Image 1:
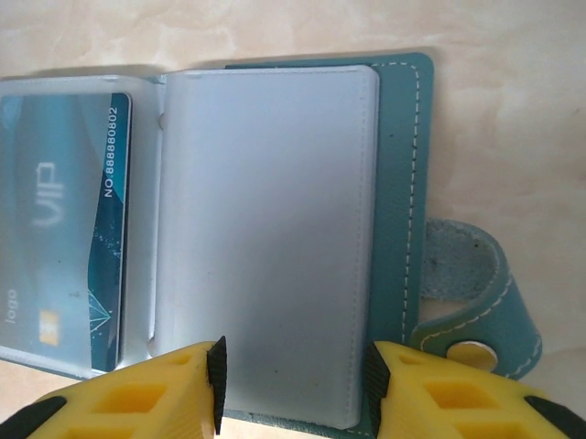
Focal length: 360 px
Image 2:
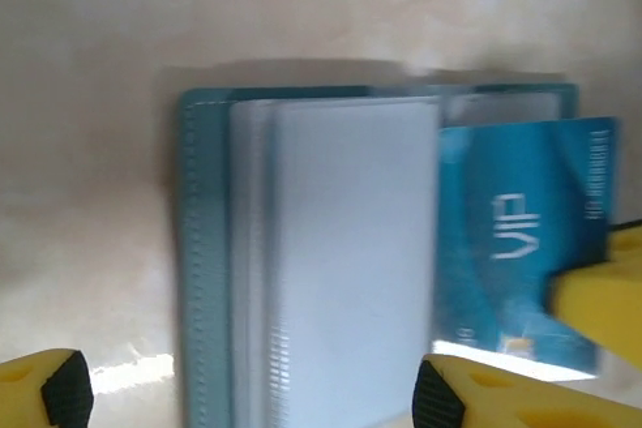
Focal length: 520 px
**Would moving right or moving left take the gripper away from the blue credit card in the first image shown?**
Right.

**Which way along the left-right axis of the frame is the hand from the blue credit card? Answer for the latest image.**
Left.

